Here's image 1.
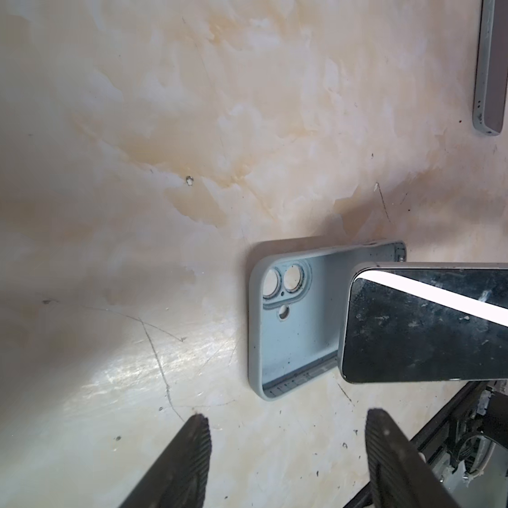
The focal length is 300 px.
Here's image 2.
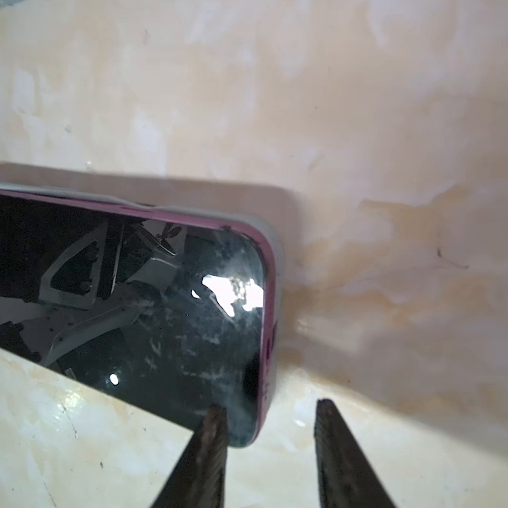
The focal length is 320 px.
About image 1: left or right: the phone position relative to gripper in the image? Right
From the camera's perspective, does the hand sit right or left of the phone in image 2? Right
